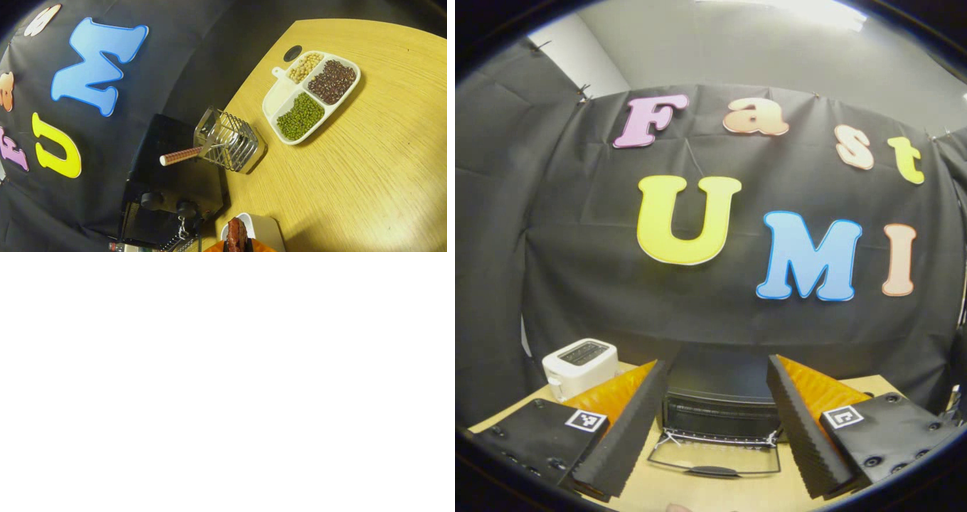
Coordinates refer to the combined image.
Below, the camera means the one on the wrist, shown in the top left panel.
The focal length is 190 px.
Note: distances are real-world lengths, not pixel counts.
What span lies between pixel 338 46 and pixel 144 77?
48.3 centimetres

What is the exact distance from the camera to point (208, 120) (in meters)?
0.337

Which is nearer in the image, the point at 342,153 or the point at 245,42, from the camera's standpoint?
the point at 342,153

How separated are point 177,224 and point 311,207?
28.3cm

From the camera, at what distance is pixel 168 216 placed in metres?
0.320

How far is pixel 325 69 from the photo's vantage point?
214 mm

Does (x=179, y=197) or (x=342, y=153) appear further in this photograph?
(x=179, y=197)

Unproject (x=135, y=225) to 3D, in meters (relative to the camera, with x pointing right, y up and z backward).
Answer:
(-0.204, -0.237, -0.320)

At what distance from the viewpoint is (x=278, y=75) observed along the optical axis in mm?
326

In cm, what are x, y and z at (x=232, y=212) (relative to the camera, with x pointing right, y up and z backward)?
(1.4, -16.6, -28.3)

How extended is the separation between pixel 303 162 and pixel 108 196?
0.849m

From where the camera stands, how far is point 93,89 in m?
0.486

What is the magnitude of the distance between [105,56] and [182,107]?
12.63 inches

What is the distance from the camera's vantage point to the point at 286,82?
28.4 cm

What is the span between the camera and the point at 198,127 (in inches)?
13.53

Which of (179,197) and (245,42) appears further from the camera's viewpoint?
(245,42)

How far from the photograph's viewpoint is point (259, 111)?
0.353 meters
